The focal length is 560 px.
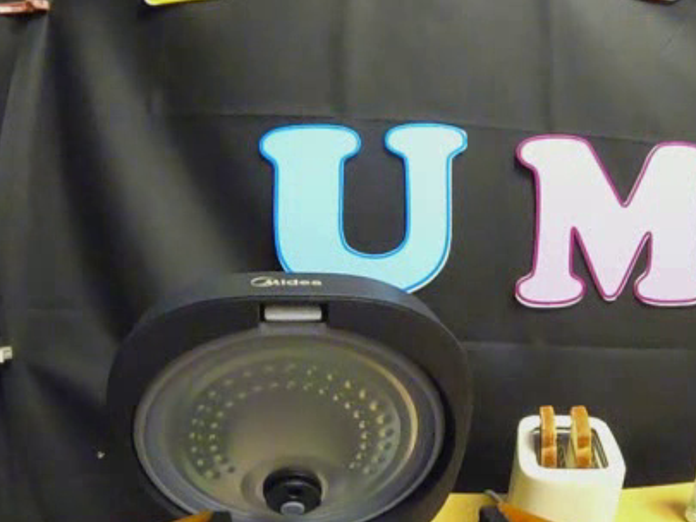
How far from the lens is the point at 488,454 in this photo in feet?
2.698

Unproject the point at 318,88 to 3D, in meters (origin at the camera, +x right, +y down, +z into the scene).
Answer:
(-0.050, -0.328, 0.876)

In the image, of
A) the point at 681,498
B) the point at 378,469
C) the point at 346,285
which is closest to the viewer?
the point at 346,285

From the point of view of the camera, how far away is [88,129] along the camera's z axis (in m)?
0.876

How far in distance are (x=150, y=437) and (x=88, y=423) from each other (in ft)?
2.193

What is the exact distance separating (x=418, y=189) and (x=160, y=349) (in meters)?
0.639

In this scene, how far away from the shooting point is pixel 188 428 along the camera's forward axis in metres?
0.330

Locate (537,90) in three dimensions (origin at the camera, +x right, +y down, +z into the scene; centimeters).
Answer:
(31.4, -32.4, 83.7)

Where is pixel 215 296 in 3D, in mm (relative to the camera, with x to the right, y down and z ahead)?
(-71, 21, 288)

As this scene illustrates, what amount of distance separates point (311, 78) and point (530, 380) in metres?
0.667

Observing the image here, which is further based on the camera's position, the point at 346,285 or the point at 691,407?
the point at 691,407

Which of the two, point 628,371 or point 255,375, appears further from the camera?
point 628,371

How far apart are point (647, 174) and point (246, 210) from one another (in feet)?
2.164

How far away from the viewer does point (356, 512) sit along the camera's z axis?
0.366 meters

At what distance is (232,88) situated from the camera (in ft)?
2.889

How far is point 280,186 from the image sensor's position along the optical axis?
874 millimetres

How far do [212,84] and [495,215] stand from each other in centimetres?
53.8

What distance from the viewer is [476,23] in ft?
2.784

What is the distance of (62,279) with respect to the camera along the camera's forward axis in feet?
2.885

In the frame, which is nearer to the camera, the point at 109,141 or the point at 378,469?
the point at 378,469

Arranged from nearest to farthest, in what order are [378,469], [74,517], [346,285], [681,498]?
1. [346,285]
2. [378,469]
3. [681,498]
4. [74,517]

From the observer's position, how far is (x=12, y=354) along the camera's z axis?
0.848m

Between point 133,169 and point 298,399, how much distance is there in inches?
27.20
